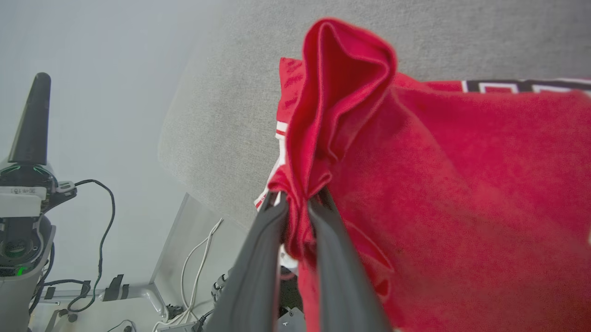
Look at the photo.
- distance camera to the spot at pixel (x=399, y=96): 13.8 cm
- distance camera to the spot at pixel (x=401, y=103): 13.7 cm
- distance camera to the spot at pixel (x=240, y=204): 26.8 cm
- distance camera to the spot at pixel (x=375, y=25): 19.6 cm
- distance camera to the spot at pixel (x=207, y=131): 35.1 cm
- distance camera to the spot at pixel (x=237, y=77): 33.1 cm
